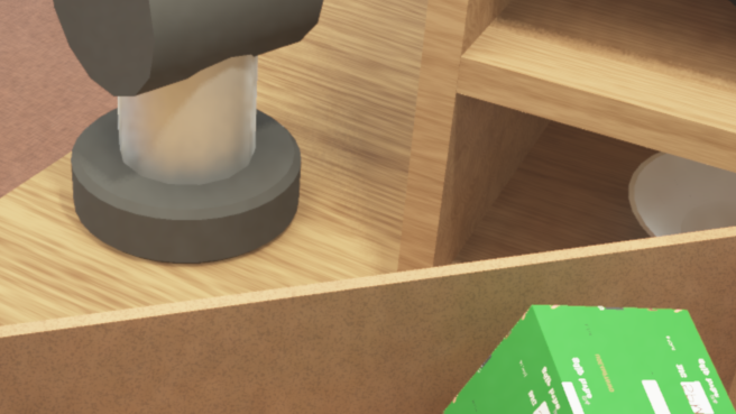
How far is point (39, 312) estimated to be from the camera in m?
0.626

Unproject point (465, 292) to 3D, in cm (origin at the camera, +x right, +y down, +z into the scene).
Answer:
(3.7, 3.3, 48.6)

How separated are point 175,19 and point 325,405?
199mm

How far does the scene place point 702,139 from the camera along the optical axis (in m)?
0.528

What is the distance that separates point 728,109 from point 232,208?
254 mm

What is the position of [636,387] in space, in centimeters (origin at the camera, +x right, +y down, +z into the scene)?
(8.7, 5.9, 41.6)

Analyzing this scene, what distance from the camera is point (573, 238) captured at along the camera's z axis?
2.239ft

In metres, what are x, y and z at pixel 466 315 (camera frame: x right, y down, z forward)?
(0.038, 0.042, 0.494)

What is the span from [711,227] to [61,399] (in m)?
0.386

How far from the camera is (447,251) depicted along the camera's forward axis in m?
0.640

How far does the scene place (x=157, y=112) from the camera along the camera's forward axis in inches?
25.30

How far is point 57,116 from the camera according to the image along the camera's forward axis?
93.78 inches

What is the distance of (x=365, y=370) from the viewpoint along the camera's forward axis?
0.494m

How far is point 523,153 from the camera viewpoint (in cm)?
73.8

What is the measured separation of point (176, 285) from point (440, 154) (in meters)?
0.160

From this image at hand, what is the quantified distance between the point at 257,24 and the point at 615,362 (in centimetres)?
28.1

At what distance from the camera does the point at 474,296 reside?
489 millimetres
